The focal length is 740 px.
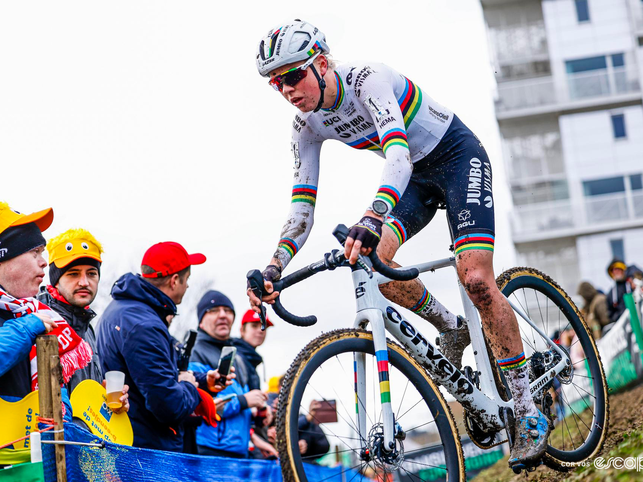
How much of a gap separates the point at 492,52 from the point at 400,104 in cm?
4615

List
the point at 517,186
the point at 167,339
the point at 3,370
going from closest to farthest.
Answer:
the point at 3,370 < the point at 167,339 < the point at 517,186

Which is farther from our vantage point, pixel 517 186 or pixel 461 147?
pixel 517 186

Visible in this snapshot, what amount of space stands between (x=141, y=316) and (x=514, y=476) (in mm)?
3326

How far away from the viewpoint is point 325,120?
15.6 ft

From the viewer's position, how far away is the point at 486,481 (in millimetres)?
7323

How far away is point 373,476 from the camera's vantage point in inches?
170

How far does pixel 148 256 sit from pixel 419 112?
7.72 feet

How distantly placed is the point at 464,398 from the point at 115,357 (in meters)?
2.44

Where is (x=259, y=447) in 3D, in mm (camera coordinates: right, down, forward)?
(-601, 2001, 7136)

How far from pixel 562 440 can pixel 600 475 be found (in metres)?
2.16

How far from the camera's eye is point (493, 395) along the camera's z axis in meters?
4.89

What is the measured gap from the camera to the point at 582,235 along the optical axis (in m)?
46.1

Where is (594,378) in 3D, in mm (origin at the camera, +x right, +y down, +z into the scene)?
(2135, 1072, 5785)

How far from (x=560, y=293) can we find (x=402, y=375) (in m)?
2.25

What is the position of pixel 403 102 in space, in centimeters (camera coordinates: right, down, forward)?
(54, -91, 483)

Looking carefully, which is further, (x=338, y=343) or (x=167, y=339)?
(x=167, y=339)

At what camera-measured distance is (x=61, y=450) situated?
12.6ft

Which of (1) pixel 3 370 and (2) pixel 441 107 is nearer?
(1) pixel 3 370

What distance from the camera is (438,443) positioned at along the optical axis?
4.50 metres

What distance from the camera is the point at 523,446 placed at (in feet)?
15.6

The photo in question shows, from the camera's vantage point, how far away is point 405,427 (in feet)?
13.6

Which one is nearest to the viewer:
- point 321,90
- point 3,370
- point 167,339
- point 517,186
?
point 3,370
